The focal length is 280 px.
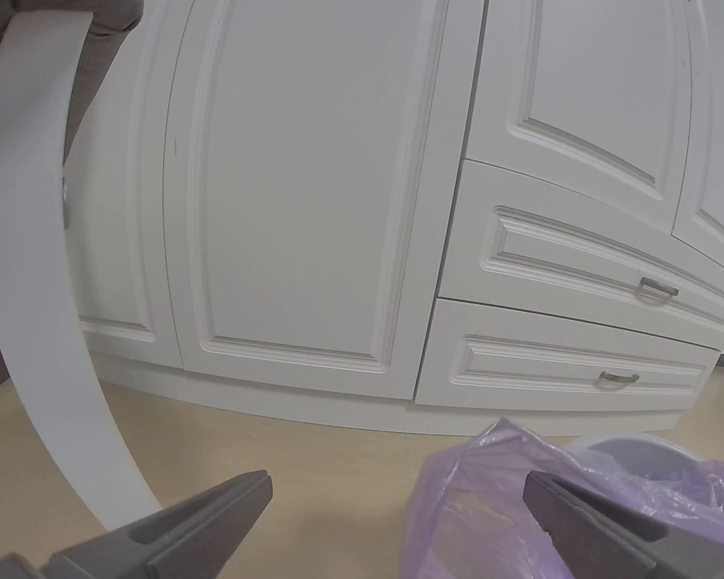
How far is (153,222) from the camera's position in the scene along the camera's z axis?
0.37m

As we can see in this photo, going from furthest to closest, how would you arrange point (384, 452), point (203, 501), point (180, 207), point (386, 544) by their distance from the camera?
point (384, 452), point (180, 207), point (386, 544), point (203, 501)

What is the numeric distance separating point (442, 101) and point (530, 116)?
11.6 cm

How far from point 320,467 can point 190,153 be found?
48.6cm

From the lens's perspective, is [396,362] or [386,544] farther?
[396,362]

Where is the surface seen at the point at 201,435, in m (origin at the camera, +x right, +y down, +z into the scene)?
(-0.281, 0.234, 0.401)

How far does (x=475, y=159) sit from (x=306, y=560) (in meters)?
0.53

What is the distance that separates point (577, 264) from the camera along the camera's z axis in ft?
1.11

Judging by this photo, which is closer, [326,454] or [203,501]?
[203,501]

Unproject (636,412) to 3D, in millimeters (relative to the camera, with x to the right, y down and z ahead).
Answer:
(620, 254, 405)

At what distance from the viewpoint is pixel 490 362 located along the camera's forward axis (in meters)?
0.39

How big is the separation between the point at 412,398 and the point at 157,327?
1.469 feet

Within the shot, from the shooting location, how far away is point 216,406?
464 millimetres

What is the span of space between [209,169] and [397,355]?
1.215 feet

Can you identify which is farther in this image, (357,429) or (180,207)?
(357,429)

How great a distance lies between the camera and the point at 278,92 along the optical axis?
12.46 inches

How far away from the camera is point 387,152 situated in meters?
0.33

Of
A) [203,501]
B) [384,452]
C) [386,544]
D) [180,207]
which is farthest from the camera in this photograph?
[384,452]

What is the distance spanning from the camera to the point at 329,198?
0.35m

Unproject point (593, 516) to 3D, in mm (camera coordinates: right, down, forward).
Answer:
(57, 54, 40)

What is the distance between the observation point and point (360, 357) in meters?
0.41

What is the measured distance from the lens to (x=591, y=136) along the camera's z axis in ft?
0.96

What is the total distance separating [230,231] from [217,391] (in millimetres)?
279
